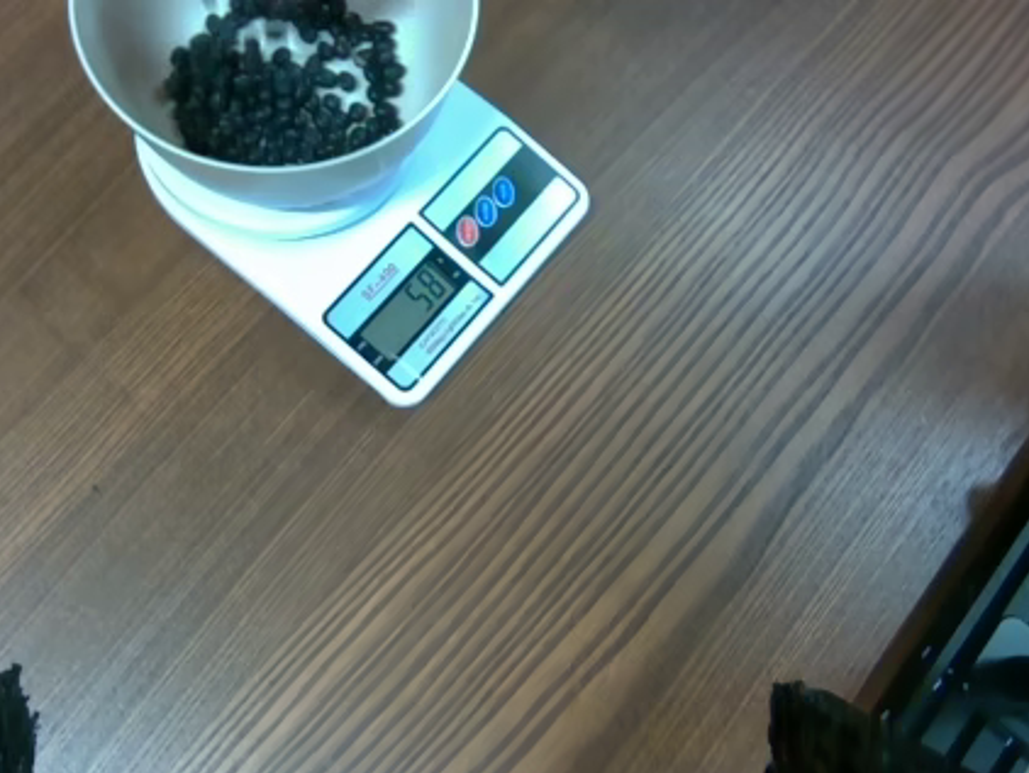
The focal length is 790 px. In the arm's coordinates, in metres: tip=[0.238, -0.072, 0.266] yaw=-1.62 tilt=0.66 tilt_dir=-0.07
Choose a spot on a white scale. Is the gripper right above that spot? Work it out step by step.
White scale: at (396, 269)
Spot straight below the gripper: (404, 636)
Offset right in the picture: about -0.007 m
Offset up in the picture: about 0.174 m
Picture right, in the arm's axes = (cos(yaw), sin(yaw)) = (cos(-1.62), sin(-1.62)) = (-0.049, -0.999)
Picture up, in the arm's axes = (-sin(yaw), cos(yaw)) = (0.999, -0.049)
Move = offset right * picture right + offset up * picture up = -0.007 * (-0.049, -0.999) + 0.174 * (0.999, -0.049) = (0.174, -0.002) m
Goal = tip + move = (0.238, -0.072) + (0.174, -0.002) = (0.412, -0.074) m
Length of the move = sqrt(0.174^2 + (-0.002)^2) = 0.174 m
Lined up (within 0.02 m)? 0.174 >= 0.02, so no
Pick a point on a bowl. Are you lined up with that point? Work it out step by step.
Bowl: at (276, 186)
Spot straight below the gripper: (404, 636)
Offset right in the picture: about -0.054 m
Offset up in the picture: about 0.179 m
Picture right, in the arm's axes = (cos(yaw), sin(yaw)) = (cos(-1.62), sin(-1.62)) = (-0.049, -0.999)
Picture up, in the arm's axes = (-sin(yaw), cos(yaw)) = (0.999, -0.049)
Move = offset right * picture right + offset up * picture up = -0.054 * (-0.049, -0.999) + 0.179 * (0.999, -0.049) = (0.181, 0.045) m
Goal = tip + move = (0.238, -0.072) + (0.181, 0.045) = (0.419, -0.027) m
Length of the move = sqrt(0.181^2 + 0.045^2) = 0.187 m
Lined up (within 0.02 m)? 0.187 >= 0.02, so no
